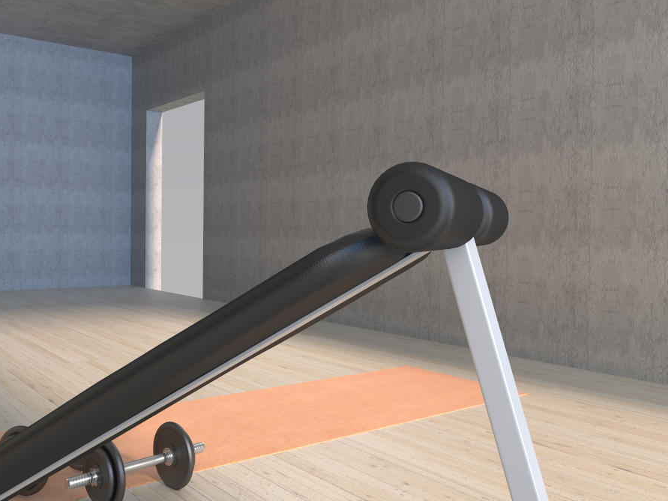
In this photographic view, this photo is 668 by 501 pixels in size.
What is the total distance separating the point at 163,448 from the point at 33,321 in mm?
3525

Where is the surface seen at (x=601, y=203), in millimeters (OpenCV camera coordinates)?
(1321, -232, 3284)

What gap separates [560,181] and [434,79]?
113 cm

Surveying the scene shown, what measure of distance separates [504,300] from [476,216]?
3.17 m

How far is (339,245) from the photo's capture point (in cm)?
68

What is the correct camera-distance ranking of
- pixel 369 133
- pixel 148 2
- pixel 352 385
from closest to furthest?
pixel 352 385, pixel 369 133, pixel 148 2

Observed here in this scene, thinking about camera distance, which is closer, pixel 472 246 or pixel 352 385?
pixel 472 246

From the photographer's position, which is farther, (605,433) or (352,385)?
(352,385)

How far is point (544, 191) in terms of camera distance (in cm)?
354

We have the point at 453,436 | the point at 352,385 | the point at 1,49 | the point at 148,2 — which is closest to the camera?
the point at 453,436

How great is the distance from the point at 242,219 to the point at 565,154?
10.7 feet

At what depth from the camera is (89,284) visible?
7.79 meters

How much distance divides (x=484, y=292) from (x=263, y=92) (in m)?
5.18

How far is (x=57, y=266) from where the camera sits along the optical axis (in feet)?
24.8

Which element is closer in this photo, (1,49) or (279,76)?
(279,76)

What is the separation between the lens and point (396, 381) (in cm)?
304

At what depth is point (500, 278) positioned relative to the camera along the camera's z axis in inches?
148

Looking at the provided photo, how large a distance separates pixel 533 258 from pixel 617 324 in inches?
22.3

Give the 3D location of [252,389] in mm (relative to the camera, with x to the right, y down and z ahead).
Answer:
(-351, 597, 2862)

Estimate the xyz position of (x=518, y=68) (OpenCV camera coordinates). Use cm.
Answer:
(102, -100, 366)

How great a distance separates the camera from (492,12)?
379cm

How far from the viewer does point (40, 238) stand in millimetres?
7429

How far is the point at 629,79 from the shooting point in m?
3.17
